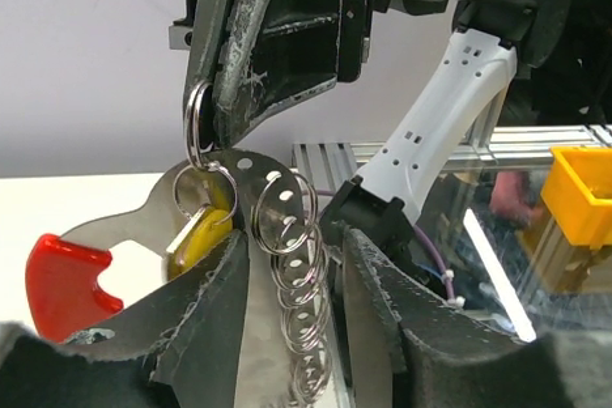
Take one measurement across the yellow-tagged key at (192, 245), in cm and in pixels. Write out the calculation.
Actual span ≈ 2.4 cm
Edge pixels: (166, 277), (222, 210)
Span in the image = √((222 - 166)² + (277 - 210)²) = 87 px
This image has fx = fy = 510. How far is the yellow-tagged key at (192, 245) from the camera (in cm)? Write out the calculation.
Distance = focal length × actual span / span in the image = 510 × 2.4 / 87 = 14.1 cm
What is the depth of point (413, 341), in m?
0.069
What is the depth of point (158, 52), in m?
0.668
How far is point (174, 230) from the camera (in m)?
0.152
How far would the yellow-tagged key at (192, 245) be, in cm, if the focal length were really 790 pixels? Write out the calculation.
Distance = focal length × actual span / span in the image = 790 × 2.4 / 87 = 21.8 cm
